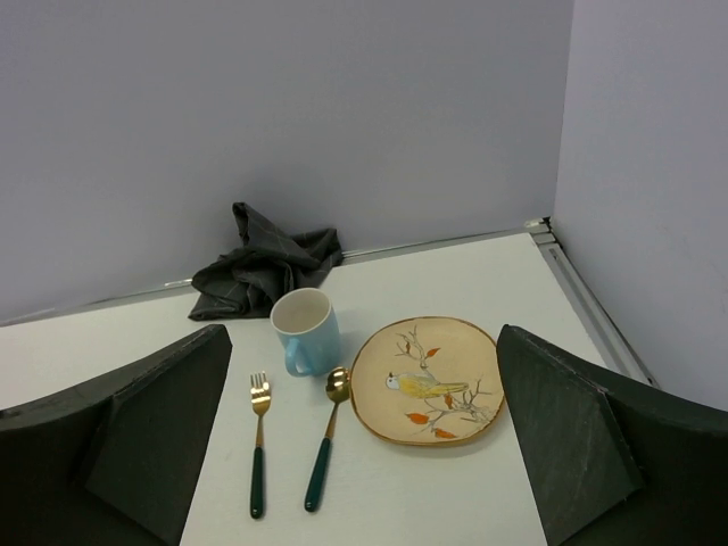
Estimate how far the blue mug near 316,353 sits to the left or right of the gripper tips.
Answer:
left: 0.057 m
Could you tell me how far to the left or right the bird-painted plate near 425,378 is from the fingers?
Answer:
right: 0.082 m
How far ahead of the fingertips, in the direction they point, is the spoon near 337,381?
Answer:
0.191 m
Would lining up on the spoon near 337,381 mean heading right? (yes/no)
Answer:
no
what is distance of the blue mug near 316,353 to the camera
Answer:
0.577 m
